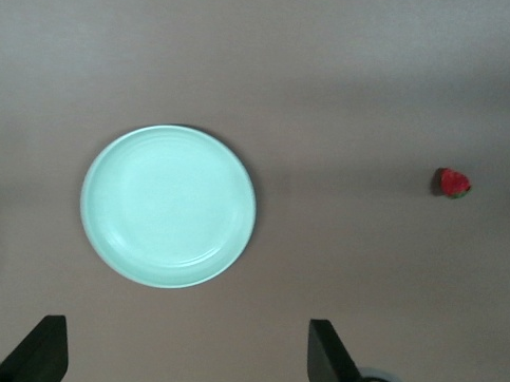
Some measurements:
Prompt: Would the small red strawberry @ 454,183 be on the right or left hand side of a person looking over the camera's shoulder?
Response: right

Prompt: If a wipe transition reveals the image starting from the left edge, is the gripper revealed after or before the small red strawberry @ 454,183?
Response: before

